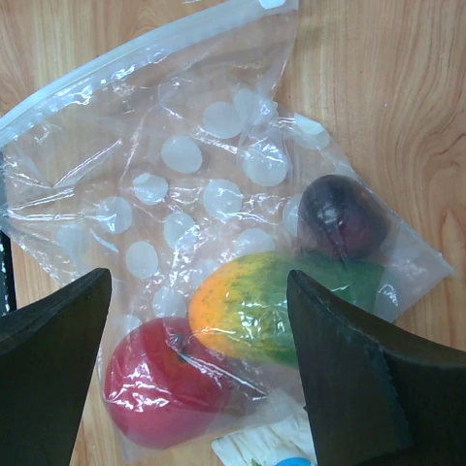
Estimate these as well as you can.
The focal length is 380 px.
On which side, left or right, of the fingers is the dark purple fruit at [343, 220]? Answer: right
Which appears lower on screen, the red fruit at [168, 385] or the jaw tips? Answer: the red fruit at [168, 385]
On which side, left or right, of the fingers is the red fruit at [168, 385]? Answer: left
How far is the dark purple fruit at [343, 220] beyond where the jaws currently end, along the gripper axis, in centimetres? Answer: 4.9
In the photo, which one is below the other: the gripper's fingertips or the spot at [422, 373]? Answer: the spot at [422, 373]
